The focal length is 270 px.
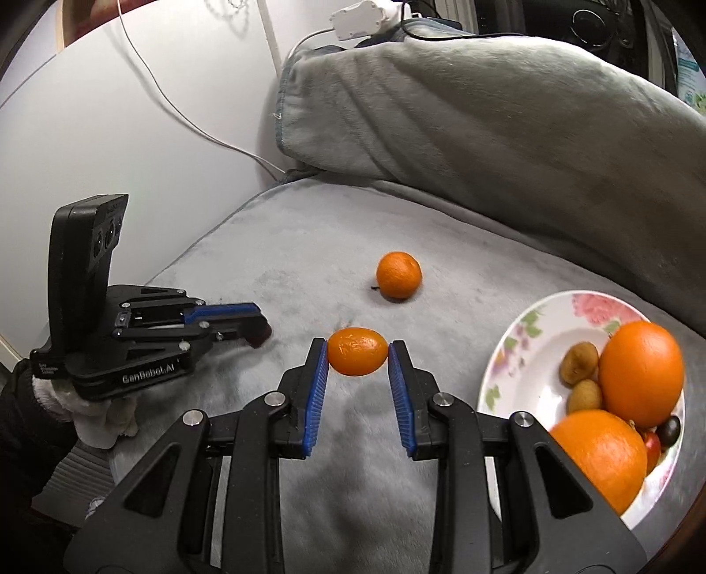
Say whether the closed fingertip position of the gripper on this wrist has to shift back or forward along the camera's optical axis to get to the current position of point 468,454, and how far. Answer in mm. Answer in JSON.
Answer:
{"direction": "back", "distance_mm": 76}

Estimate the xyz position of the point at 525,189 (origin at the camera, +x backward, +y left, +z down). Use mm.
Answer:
(-202, -155, -81)

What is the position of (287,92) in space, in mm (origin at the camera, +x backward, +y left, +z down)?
(-323, 99, -273)

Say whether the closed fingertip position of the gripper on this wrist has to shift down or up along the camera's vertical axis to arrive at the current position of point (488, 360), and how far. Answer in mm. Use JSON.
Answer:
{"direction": "down", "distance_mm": 20}

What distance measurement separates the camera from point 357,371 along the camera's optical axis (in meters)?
0.116

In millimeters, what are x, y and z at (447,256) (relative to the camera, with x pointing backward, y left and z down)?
(-243, -86, -21)

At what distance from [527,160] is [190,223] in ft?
1.404

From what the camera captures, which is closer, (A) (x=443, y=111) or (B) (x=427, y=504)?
(B) (x=427, y=504)

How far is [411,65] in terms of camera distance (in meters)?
0.198

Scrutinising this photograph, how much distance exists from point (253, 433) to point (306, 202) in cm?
33.7

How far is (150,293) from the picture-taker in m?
0.174

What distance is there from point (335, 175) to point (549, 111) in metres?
0.316

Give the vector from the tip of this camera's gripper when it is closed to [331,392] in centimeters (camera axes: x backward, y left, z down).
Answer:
(-4.4, 1.7, 4.1)

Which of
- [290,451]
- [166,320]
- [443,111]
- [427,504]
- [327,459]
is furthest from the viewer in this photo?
[443,111]

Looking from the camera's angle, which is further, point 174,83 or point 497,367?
point 174,83

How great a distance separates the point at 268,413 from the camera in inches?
2.77

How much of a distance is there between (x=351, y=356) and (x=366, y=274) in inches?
5.35

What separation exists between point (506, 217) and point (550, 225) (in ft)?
0.162

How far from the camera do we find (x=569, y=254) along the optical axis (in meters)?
0.208

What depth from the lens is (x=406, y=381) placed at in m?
0.089

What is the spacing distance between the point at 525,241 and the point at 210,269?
358mm

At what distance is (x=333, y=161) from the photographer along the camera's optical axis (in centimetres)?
35.3

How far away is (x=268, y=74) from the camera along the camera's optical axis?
0.325 m

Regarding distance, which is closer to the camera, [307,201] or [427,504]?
[427,504]

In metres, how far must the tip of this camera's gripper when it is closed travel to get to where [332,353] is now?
0.015

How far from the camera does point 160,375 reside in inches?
4.28

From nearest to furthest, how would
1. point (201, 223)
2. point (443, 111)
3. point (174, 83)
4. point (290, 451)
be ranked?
point (290, 451) → point (443, 111) → point (174, 83) → point (201, 223)
